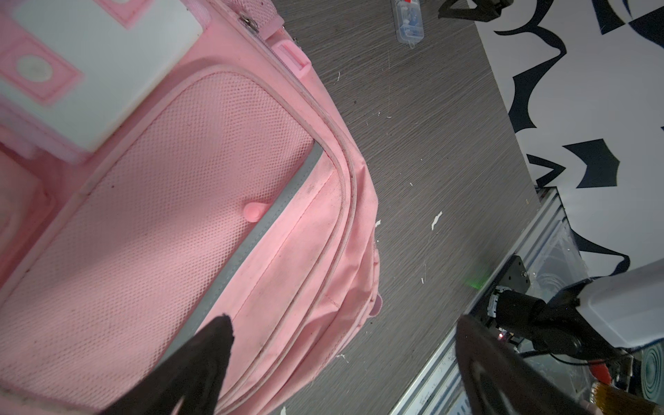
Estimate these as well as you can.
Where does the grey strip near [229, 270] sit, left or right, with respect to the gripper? left
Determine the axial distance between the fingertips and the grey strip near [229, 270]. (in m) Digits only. 0.07
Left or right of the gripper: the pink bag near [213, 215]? left
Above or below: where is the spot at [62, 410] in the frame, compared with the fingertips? below
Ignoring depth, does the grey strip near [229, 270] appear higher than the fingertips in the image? yes
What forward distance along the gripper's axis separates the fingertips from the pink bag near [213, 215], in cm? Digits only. 8
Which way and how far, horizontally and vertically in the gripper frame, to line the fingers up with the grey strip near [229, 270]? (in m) 0.08 left, 0.03 down
